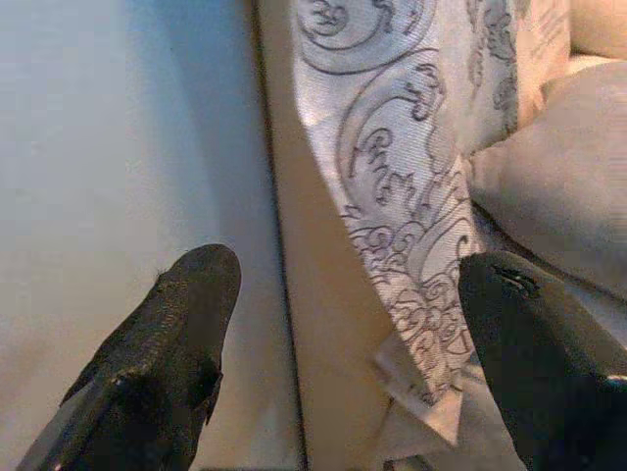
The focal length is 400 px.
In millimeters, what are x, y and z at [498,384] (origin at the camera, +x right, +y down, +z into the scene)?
(37, 30, 82)

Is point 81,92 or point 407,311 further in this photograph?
point 407,311

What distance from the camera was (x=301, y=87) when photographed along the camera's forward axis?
9.01 inches

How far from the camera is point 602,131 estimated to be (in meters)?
0.368

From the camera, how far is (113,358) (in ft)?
0.202

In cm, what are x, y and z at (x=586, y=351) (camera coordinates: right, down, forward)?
(4.2, 1.8, 6.2)

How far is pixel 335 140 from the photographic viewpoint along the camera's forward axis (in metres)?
0.242

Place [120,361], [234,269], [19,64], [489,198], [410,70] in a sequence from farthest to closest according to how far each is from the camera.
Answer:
1. [489,198]
2. [410,70]
3. [19,64]
4. [234,269]
5. [120,361]

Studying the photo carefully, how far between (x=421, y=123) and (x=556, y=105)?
26.4 centimetres

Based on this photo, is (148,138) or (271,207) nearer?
(148,138)

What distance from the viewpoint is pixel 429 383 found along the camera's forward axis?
0.321 metres

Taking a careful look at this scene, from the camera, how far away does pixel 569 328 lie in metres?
0.066

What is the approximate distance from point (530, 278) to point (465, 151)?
13.68 inches

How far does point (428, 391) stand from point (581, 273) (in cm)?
16.7

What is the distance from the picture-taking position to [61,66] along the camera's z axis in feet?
0.687

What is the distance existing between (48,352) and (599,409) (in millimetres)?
282

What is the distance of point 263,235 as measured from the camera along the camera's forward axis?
0.399 meters

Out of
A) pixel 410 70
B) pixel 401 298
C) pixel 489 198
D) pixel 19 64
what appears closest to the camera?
pixel 19 64

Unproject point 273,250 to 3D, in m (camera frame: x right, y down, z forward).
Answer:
(-0.047, 0.013, 0.422)

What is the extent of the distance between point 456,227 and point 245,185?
0.182 meters

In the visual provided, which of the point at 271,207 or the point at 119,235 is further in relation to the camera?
the point at 271,207

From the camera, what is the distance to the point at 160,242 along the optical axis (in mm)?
298
